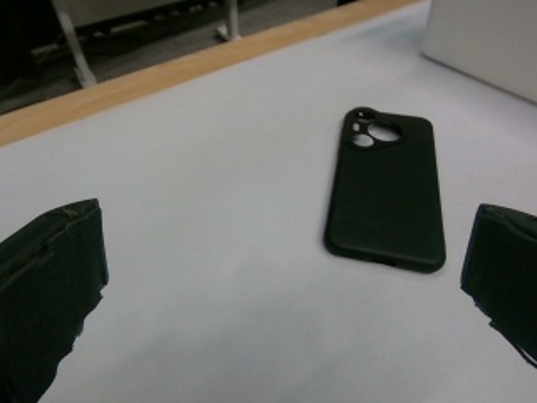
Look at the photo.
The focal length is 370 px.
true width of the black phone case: 7 centimetres
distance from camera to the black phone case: 25 centimetres
